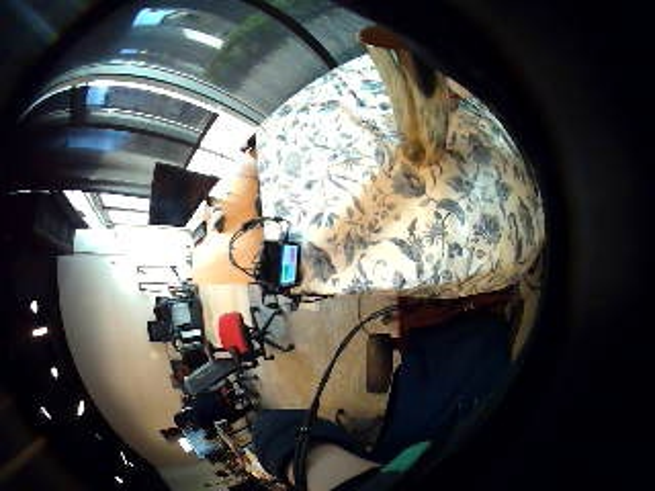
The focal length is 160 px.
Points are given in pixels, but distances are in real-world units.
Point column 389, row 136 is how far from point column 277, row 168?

41.6 centimeters

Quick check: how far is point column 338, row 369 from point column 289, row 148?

186.0 centimeters

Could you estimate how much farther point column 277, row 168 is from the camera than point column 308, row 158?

9.2 centimeters

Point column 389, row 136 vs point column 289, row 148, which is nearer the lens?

point column 389, row 136

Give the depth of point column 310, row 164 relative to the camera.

49.2 centimeters

